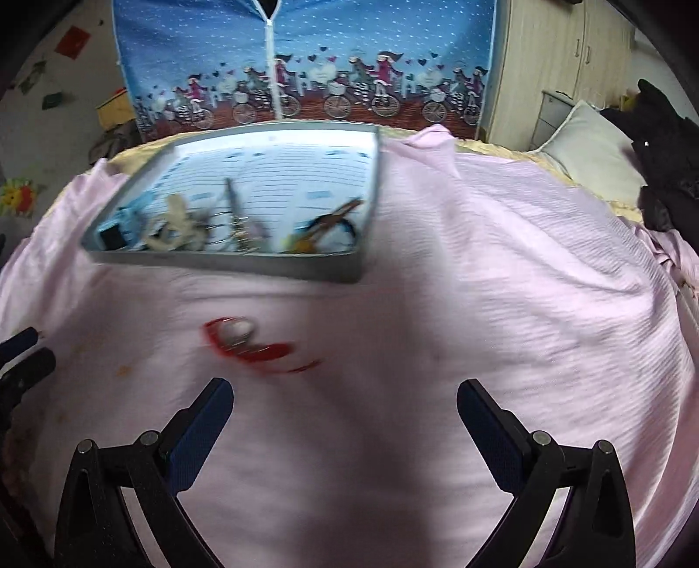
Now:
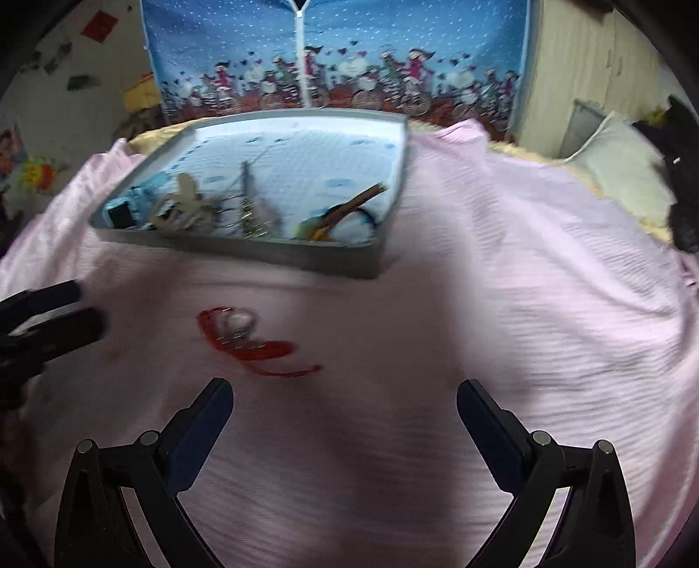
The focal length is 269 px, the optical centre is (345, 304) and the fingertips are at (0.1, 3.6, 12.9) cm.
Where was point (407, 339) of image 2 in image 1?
[391, 333]
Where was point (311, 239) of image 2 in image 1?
[298, 251]
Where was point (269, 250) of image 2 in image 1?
[260, 263]
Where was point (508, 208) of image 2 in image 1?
[477, 207]
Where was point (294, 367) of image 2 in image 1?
[294, 364]
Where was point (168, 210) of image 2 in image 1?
[160, 230]
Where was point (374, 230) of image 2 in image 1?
[354, 238]
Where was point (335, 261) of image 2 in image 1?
[321, 270]
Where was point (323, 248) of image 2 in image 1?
[310, 258]
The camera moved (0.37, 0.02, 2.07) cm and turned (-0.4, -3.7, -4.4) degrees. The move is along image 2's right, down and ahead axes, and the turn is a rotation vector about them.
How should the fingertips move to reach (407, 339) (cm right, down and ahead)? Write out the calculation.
Match in image 1: (391, 333)
Lens distortion: small
With the camera's turn undone = (391, 333) rotated by (0.4, 3.7, 4.4) degrees = (407, 336)
Shift in y = 336 - 339 = -3 px, too small to triangulate
Estimated depth: about 14.0 cm
Right of the camera = (x - centre x) * depth / focal length = (407 - 345) * 14.0 / 269 = 3.2 cm
Down from the camera = (y - centre y) * depth / focal length = (339 - 304) * 14.0 / 269 = 1.8 cm
Offset = (right, down, depth) - fingertips = (3.2, 1.8, 14.0) - (0.1, 3.6, 12.9) = (3.1, -1.8, 1.1) cm
Between the fingers? maybe
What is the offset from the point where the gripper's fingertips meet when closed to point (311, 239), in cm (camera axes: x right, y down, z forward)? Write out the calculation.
Match in image 1: (298, 251)
Lens distortion: small
With the camera's turn undone = (298, 251) rotated by (0.4, 3.7, 4.4) degrees = (320, 247)
Shift in x = 320 - 311 = 9 px, too small to triangulate
Estimated depth: about 16.7 cm
Right of the camera = (x - centre x) * depth / focal length = (311 - 345) * 16.7 / 269 = -2.1 cm
Down from the camera = (y - centre y) * depth / focal length = (239 - 304) * 16.7 / 269 = -4.0 cm
Offset = (right, down, depth) - fingertips = (-2.1, -4.0, 16.7) - (0.1, 3.6, 12.9) = (-2.2, -7.6, 3.8) cm
Between the fingers? no
